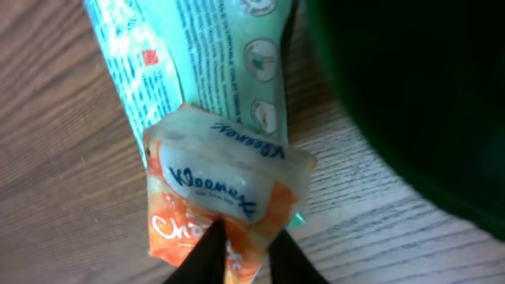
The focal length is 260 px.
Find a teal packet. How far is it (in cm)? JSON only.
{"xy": [192, 50], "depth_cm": 8.6}
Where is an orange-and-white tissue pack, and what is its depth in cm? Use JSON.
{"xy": [226, 174], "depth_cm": 8.4}
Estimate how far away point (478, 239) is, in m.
0.115
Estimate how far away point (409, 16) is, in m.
0.088
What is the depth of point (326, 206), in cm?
12.7
